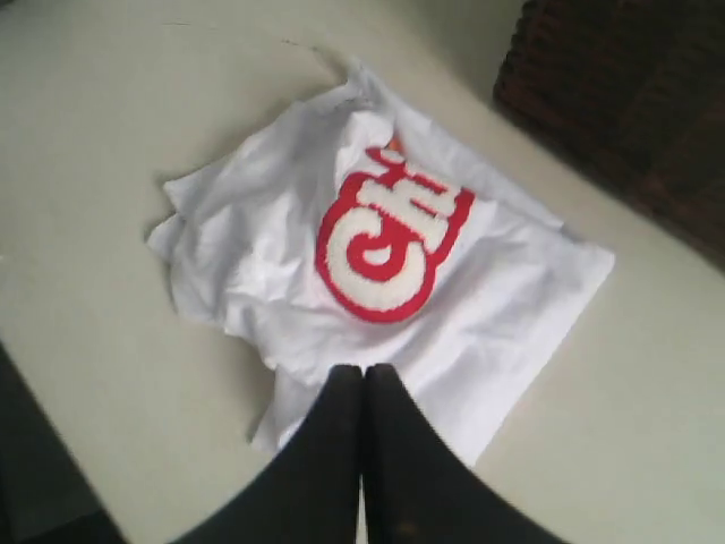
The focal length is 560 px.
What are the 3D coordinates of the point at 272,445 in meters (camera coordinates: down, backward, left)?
(0.124, -0.357, 0.056)

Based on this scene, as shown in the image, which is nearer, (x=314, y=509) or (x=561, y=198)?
(x=314, y=509)

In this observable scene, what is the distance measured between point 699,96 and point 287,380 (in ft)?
0.975

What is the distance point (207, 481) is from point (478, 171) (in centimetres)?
30.2

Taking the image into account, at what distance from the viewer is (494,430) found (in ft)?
1.171

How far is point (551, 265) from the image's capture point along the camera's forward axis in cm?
40.9

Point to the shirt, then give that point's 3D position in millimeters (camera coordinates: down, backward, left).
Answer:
(262,261), at (7, -367, 65)

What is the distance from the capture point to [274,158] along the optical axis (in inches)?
17.53

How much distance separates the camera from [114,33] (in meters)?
0.537

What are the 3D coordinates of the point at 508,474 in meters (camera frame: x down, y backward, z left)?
(0.140, -0.351, -0.092)

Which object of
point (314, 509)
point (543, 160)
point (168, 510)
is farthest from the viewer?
point (543, 160)

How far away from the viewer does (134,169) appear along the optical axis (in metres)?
0.462

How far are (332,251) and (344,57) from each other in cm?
24.2

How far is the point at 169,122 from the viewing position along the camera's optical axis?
1.592ft

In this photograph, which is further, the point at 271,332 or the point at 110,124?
the point at 110,124

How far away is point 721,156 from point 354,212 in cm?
23.0

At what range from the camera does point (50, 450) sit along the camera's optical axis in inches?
14.61

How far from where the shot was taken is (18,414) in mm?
386
